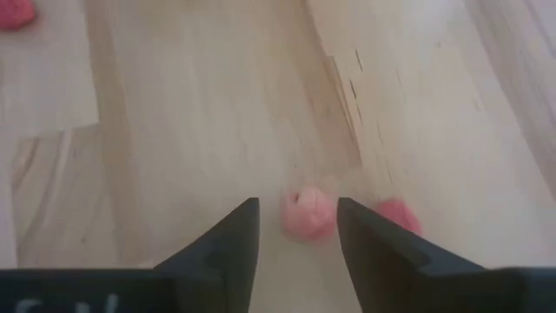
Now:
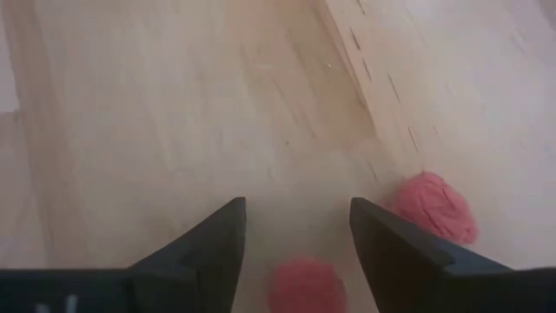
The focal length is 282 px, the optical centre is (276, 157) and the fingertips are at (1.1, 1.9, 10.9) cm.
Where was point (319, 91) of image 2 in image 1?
[322, 128]
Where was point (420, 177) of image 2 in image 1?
[391, 200]
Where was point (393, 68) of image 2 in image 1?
[379, 114]
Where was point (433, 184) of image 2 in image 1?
[399, 207]
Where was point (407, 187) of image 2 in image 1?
[381, 206]
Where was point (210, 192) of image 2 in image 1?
[236, 197]
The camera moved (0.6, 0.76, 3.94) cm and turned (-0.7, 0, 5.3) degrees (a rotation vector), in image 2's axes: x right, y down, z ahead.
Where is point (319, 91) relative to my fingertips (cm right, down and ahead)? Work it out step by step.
In image 1: (322, 128)
Lens distortion: small
Without the rotation = (322, 128) rotated by (0.7, 0, -5.3) degrees = (319, 120)
Shift in y = 120 - 91 = 29 px
Pixels from centre = 120 - 157 = -37 px
Depth = (focal length * move down - pixels from centre * move ahead) / shift = (282 * 0.76 - (-37) * 3.94) / 29 = (214.32 - (-145.78)) / 29 = 360.1 / 29 = 12.4 cm
Right of the camera = (x - centre x) * depth / focal length = (319 - 276) * 12.4 / 282 = 1.9 cm
Down from the camera = (y - centre y) * depth / focal length = (91 - 157) * 12.4 / 282 = -2.9 cm
Offset = (right, down, depth) - fingertips = (1.9, -2.9, 12.4) - (1.1, 1.9, 10.9) = (0.8, -4.8, 1.5) cm
Between the fingers? no
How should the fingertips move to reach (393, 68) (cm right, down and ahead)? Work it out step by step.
In image 1: (379, 114)
Lens distortion: small
Without the rotation = (379, 114) rotated by (0.7, 0, -5.3) degrees = (375, 101)
Shift in y = 101 - 68 = 33 px
Pixels from centre = 101 - 157 = -56 px
Depth = (focal length * move down - pixels from centre * move ahead) / shift = (282 * 0.76 - (-56) * 3.94) / 33 = (214.32 - (-220.64)) / 33 = 434.96 / 33 = 13.2 cm
Right of the camera = (x - centre x) * depth / focal length = (393 - 276) * 13.2 / 282 = 5.5 cm
Down from the camera = (y - centre y) * depth / focal length = (68 - 157) * 13.2 / 282 = -4.2 cm
Offset = (right, down, depth) - fingertips = (5.5, -4.2, 13.2) - (1.1, 1.9, 10.9) = (4.4, -6.1, 2.3) cm
Between the fingers? no
